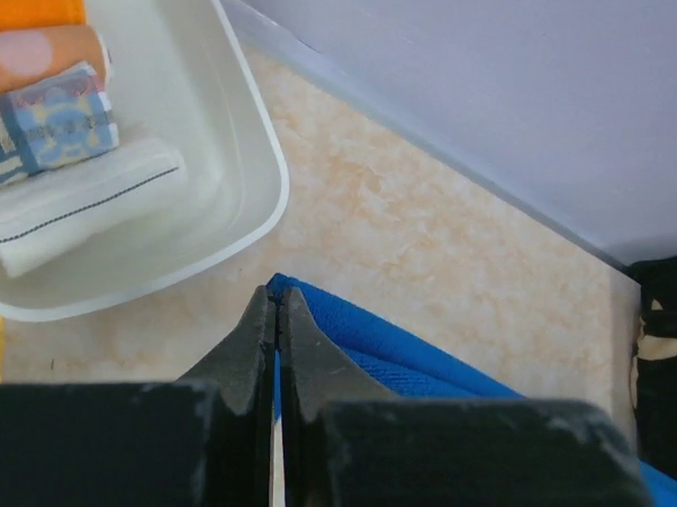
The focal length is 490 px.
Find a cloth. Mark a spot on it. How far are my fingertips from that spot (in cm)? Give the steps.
Where the fingertips would meet: at (279, 300), depth ≈ 14.9 cm
Cloth: at (41, 215), depth ≈ 36.1 cm
Forward = object depth - fingertip depth = 36.1 - 14.9 = 21.2 cm
Right of the fingertips ≈ -17.7 cm
Down from the fingertips ≈ -3.6 cm
Straight-line distance = √(forward² + right² + down²) = √(21.2² + (-17.7)² + (-3.6)²) = 27.9 cm
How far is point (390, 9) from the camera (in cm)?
50.0
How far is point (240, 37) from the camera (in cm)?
56.5
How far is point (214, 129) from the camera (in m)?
0.498
